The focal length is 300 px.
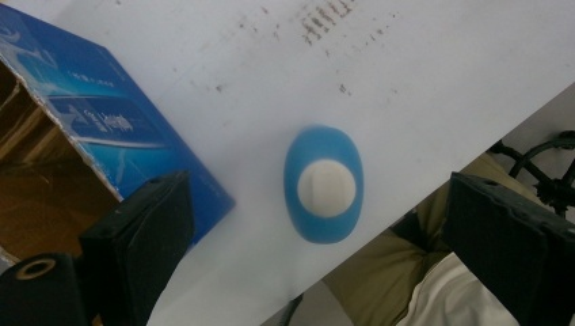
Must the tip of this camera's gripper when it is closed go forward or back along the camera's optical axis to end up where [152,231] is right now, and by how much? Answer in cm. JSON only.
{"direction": "back", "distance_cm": 4.1}

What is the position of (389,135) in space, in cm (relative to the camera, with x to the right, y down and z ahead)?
(12.0, -3.3, 34.6)

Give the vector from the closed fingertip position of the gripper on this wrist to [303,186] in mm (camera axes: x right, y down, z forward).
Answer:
(-1, 6, 52)

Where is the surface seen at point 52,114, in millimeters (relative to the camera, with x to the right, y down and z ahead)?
(-153, -32, 190)

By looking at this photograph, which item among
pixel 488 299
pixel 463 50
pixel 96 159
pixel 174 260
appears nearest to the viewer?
pixel 174 260

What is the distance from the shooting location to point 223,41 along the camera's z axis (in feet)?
1.124

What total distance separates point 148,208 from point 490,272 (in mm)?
89

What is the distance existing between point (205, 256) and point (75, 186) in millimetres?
164

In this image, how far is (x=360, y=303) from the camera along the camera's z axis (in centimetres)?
48.0

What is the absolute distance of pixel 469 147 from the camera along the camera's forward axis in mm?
343

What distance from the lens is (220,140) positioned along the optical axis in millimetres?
355

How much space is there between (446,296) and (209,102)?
432mm

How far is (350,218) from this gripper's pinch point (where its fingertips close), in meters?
0.084

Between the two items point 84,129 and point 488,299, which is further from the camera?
point 488,299

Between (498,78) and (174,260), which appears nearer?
(174,260)

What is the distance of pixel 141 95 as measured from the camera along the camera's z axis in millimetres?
338

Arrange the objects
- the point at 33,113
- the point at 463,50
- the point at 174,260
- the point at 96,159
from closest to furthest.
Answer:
the point at 174,260
the point at 96,159
the point at 33,113
the point at 463,50

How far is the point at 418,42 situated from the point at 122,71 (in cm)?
34.1

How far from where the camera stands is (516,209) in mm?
70

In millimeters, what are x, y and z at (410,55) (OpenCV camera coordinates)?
(139, -123, 334)

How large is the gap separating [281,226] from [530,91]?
0.328m

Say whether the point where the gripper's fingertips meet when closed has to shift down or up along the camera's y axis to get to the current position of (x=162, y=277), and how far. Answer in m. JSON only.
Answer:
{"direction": "down", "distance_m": 0.023}

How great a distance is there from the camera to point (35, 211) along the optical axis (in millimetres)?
247

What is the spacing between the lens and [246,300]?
1.241 feet

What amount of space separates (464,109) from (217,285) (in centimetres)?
36.9

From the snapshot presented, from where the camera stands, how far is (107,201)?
1.044 feet

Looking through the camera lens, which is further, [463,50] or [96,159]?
[463,50]
